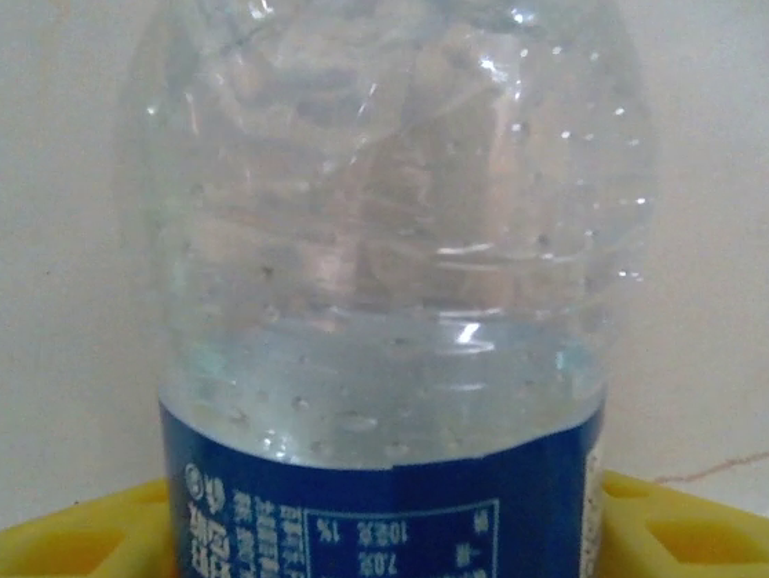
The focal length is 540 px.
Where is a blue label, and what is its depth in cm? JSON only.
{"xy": [481, 540], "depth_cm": 5.8}
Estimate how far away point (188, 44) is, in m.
0.098
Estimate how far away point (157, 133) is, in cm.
10.0
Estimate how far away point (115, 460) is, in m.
0.108
